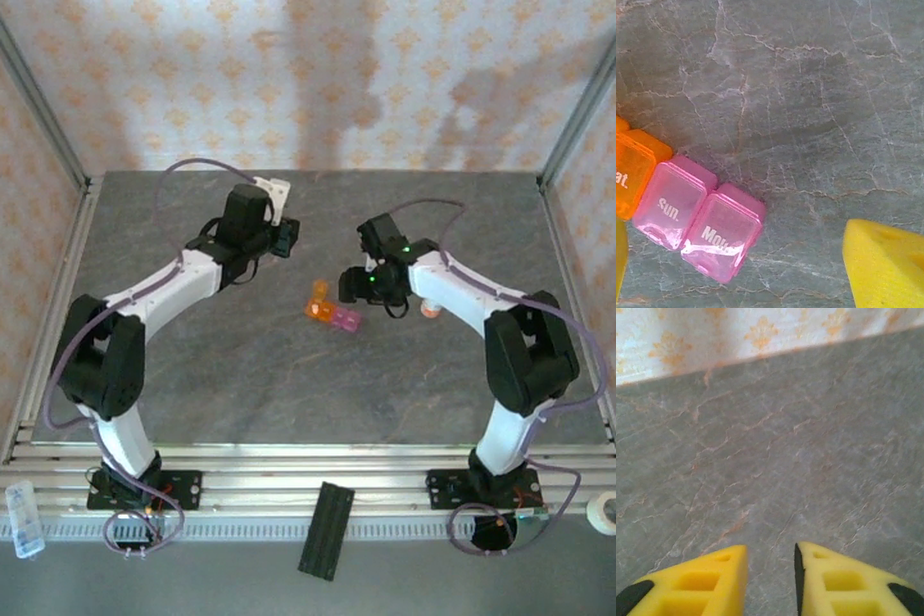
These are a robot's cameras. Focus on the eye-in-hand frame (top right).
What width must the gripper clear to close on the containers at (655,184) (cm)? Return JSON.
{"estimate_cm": 2.8}
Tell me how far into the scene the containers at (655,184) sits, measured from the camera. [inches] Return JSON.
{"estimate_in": 5.9}
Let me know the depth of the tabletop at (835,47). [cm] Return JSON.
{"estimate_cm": 14.5}
